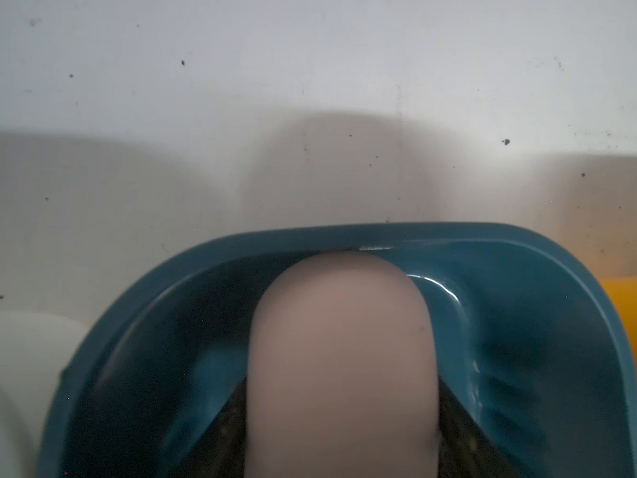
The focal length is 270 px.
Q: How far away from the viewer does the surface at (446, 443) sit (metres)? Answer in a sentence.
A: From the viewpoint of this photo, the surface at (446, 443) is 0.077 m away.
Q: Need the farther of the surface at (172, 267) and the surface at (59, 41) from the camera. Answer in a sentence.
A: Checking the surface at (172, 267) against the surface at (59, 41), the farther from the camera turns out to be the surface at (59, 41).
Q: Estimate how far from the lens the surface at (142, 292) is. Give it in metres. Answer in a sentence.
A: The camera depth at the surface at (142, 292) is 0.070 m.
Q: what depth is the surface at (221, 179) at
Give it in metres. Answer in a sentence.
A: The distance between the camera and the surface at (221, 179) comes out to 0.135 m.
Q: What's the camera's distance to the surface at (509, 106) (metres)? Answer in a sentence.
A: From the viewpoint of this photo, the surface at (509, 106) is 0.152 m away.
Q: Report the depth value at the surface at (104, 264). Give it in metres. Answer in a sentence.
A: The range from the camera to the surface at (104, 264) is 0.127 m.
